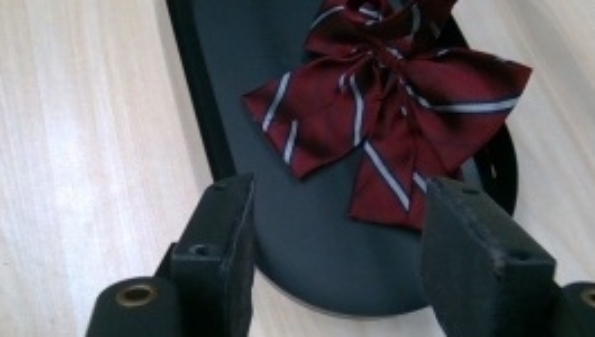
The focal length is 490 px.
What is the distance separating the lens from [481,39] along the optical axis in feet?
1.033

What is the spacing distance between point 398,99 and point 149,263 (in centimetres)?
16.0

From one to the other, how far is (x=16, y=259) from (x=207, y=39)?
0.171 meters

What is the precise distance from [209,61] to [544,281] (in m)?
0.266

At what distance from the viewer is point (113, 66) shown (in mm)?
308

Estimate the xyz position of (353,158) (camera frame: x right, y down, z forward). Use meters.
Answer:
(0.032, -0.006, 0.282)

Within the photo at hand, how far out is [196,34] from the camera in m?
0.313

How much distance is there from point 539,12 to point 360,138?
15.5 cm

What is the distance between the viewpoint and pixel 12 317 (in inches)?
9.98

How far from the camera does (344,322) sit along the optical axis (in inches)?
9.95

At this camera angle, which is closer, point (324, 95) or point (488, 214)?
point (488, 214)

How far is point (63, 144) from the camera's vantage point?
0.289 meters

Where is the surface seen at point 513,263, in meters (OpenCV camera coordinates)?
(0.030, 0.013, 0.069)

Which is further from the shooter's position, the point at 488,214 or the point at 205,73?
the point at 205,73

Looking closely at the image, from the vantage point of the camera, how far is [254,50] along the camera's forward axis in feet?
1.011

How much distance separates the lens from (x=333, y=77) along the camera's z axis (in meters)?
0.288

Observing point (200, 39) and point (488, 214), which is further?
point (200, 39)
